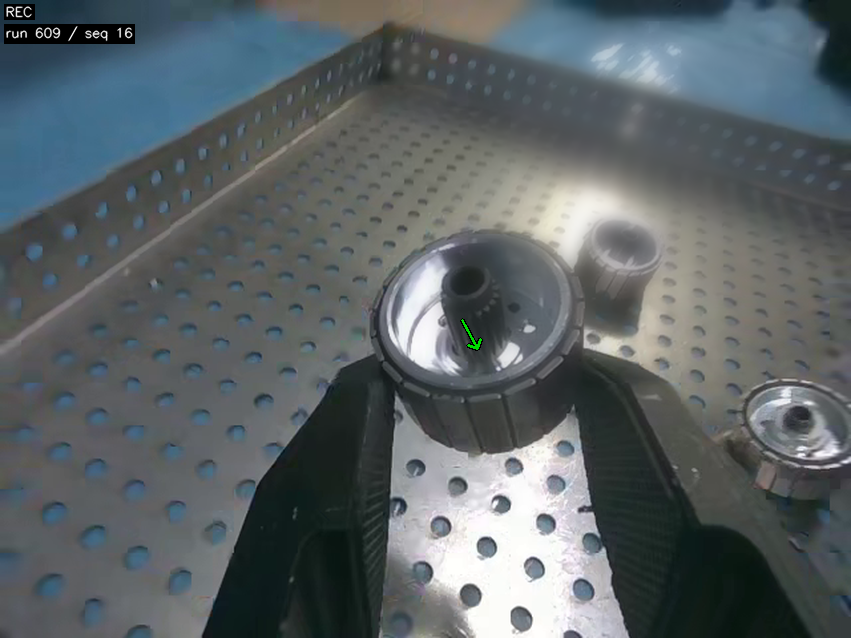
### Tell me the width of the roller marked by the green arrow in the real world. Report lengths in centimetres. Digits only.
3.7

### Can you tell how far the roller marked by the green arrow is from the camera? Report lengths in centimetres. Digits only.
9.4

